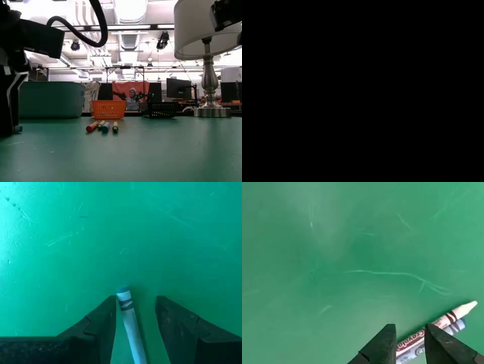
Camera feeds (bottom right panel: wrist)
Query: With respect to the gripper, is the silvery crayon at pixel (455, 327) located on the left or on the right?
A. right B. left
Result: A.
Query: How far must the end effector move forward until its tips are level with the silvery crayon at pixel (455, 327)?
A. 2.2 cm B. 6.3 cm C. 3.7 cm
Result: B.
